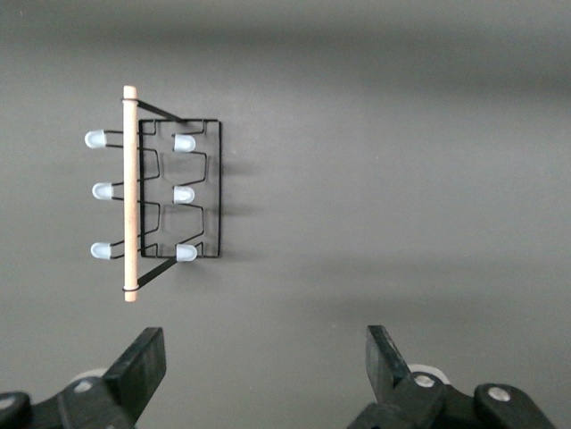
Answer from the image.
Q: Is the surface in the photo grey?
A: Yes, the surface is grey.
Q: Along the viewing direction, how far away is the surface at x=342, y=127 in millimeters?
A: About 556 mm.
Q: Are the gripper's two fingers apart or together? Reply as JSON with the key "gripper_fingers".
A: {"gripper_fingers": "apart"}
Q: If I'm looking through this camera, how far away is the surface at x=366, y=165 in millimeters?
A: About 561 mm.
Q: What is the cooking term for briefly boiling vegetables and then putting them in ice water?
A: Blanching
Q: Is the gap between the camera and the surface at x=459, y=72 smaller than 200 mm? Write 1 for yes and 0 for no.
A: 0
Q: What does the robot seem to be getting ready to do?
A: Probably pick up the rack
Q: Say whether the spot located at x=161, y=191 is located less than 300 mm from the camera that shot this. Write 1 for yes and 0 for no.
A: 0
